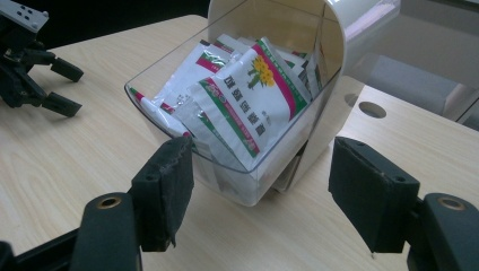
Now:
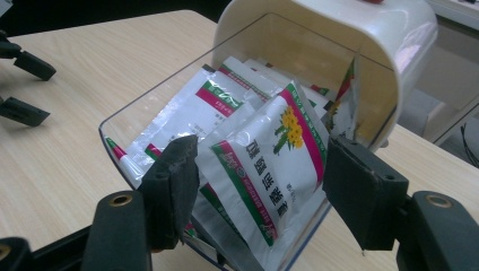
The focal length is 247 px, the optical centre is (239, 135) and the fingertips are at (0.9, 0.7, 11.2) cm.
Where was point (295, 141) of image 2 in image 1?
[267, 81]
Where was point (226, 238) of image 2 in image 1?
[220, 152]
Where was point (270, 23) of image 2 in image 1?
[254, 4]
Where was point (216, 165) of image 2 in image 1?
[203, 93]
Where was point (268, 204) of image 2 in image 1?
[247, 124]
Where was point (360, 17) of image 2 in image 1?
out of view
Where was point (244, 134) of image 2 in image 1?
[223, 73]
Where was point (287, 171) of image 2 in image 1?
[262, 101]
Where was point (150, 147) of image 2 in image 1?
[163, 106]
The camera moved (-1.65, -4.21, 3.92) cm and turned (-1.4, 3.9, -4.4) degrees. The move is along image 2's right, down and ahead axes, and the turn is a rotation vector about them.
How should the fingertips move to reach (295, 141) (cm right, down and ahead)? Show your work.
Same point in image 1: (267, 81)
Lens distortion: small
Corrected for the turn = (267, 81) rotated by (1.4, -3.9, 4.4) degrees = (254, 77)
Disparity in y = 77 − 141 = -64 px
Pixels from centre = 77 − 135 = -58 px
Depth = (focal length × move down − pixels from centre × move ahead) / disparity = (247 × (-4.21) − (-58) × 3.92) / (-64) = (-1039.87 − (-227.36)) / (-64) = -812.51 / (-64) = 12.7 cm
Right of the camera = (x − centre x) × depth / focal length = (295 − 239) × 12.7 / 247 = 2.9 cm
Down from the camera = (y − centre y) × depth / focal length = (141 − 135) × 12.7 / 247 = 0.3 cm
Offset = (right, down, depth) − fingertips = (2.9, 0.3, 12.7) − (0.9, 0.7, 11.2) = (2.0, -0.4, 1.5) cm
Between the fingers? maybe
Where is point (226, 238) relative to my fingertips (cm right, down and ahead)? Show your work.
Same point in image 1: (220, 152)
Lens distortion: small
Corrected for the turn = (220, 152) rotated by (1.4, -3.9, 4.4) degrees = (202, 144)
Disparity in y = 144 − 238 = -94 px
Pixels from centre = 144 − 135 = 9 px
Depth = (focal length × move down − pixels from centre × move ahead) / disparity = (247 × (-4.21) − 9 × 3.92) / (-94) = (-1039.87 − 35.28) / (-94) = -1075.15 / (-94) = 11.4 cm
Right of the camera = (x − centre x) × depth / focal length = (226 − 239) × 11.4 / 247 = -0.6 cm
Down from the camera = (y − centre y) × depth / focal length = (238 − 135) × 11.4 / 247 = 4.8 cm
Offset = (right, down, depth) − fingertips = (-0.6, 4.8, 11.4) − (0.9, 0.7, 11.2) = (-1.5, 4.1, 0.2) cm
Between the fingers? no
